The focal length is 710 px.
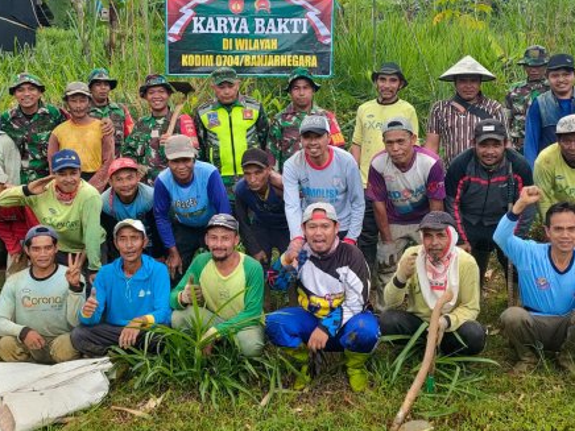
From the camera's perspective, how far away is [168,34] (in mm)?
7327

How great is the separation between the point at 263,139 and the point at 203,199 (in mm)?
1038

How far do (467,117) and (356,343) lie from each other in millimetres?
2238

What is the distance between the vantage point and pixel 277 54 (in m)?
7.47

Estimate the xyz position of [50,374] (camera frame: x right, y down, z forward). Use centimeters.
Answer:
(-145, 97, 436)

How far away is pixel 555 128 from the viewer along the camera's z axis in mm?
5294

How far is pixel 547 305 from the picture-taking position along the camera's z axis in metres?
4.60

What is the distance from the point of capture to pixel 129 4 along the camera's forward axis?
8.80m

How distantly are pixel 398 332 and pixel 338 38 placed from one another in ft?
16.9

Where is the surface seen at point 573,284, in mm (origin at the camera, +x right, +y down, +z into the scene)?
(1790, 425, 4533)

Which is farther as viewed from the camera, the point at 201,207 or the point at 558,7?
the point at 558,7

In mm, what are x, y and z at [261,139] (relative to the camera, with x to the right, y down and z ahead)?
(-217, -645, 5925)

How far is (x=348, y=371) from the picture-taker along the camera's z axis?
180 inches

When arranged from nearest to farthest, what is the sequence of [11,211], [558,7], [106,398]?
[106,398]
[11,211]
[558,7]

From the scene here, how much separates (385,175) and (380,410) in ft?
5.78

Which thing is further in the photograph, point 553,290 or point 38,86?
point 38,86

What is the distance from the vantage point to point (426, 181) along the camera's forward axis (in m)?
5.16

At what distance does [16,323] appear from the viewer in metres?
4.76

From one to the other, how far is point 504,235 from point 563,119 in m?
0.90

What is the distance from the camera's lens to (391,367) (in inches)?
180

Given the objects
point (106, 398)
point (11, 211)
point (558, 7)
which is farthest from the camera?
point (558, 7)

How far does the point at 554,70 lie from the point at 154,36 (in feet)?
18.6

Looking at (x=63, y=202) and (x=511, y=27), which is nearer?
(x=63, y=202)
